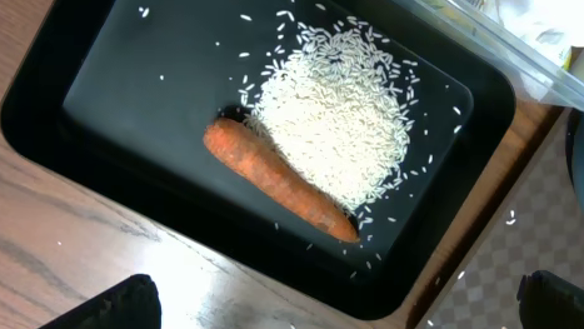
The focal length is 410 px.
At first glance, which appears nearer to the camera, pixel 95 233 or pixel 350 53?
pixel 350 53

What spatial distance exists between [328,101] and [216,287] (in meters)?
0.16

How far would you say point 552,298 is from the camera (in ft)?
0.24

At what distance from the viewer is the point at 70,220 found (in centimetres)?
29.8

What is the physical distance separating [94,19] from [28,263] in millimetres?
174

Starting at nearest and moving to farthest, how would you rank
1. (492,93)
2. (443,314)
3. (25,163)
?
(492,93) → (25,163) → (443,314)

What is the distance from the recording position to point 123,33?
0.901 feet

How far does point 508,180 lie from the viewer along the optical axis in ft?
0.97

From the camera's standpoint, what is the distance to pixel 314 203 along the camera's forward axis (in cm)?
27.8

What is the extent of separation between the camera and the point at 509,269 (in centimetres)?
30.7

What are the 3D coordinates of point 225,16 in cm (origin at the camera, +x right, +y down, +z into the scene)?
(-4.3, -9.8, 27.3)

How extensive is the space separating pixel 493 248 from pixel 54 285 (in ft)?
1.06

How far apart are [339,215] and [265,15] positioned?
146mm

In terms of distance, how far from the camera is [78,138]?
0.29 metres

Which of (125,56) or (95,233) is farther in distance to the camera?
(95,233)

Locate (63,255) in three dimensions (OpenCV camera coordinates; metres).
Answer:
(-0.158, 0.063, 0.302)

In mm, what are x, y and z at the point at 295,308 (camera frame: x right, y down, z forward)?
(4, 108, 312)

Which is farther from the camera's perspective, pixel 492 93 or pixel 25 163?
pixel 25 163

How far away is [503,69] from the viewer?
0.777ft

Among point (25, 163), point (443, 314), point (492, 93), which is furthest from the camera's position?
point (443, 314)

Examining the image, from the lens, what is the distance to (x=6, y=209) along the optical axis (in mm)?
296

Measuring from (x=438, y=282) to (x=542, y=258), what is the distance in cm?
8.7

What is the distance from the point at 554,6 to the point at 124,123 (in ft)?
0.95
